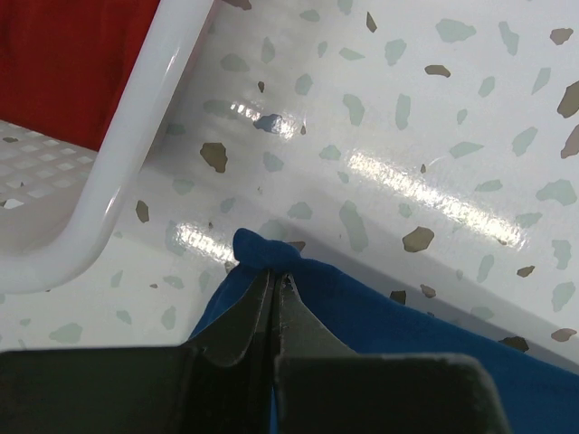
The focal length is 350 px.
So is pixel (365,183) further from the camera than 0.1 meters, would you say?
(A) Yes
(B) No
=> (A) Yes
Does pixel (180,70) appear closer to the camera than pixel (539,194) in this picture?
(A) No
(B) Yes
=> (B) Yes
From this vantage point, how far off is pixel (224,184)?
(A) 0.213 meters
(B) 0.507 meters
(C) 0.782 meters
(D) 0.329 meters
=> (A) 0.213 meters
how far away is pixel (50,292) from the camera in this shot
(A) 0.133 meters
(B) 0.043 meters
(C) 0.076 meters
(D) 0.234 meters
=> (D) 0.234 meters
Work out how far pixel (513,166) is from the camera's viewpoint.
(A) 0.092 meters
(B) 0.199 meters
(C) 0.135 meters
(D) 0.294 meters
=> (B) 0.199 meters
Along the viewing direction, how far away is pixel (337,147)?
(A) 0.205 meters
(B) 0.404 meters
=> (A) 0.205 meters
